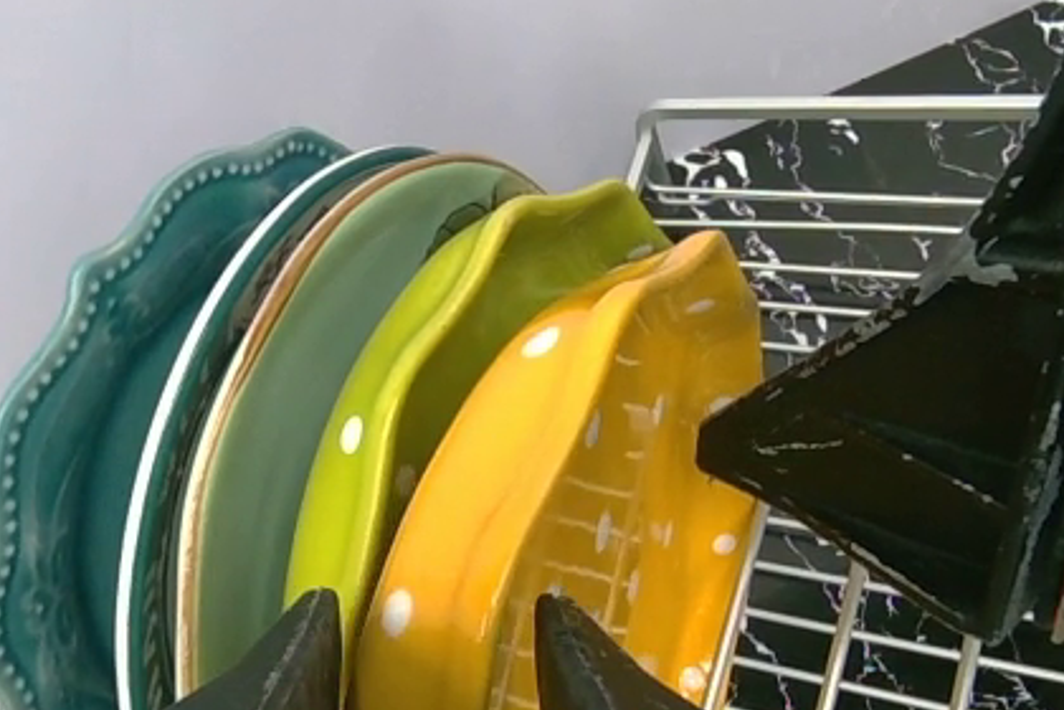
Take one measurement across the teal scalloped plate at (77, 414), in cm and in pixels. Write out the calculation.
Actual size ≈ 13.2 cm
Edges: (5, 708), (222, 152)
Size in pixels = √((222 - 5)² + (708 - 152)²) = 597 px
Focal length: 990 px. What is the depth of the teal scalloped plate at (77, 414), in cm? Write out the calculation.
Depth = focal length · actual size / size in pixels = 990 · 13.2 / 597 = 21.9 cm
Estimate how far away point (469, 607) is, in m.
0.154
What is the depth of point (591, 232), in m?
0.230
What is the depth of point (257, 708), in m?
0.096
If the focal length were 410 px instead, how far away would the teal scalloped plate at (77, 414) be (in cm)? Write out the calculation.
Depth = focal length · actual size / size in pixels = 410 · 13.2 / 597 = 9.1 cm
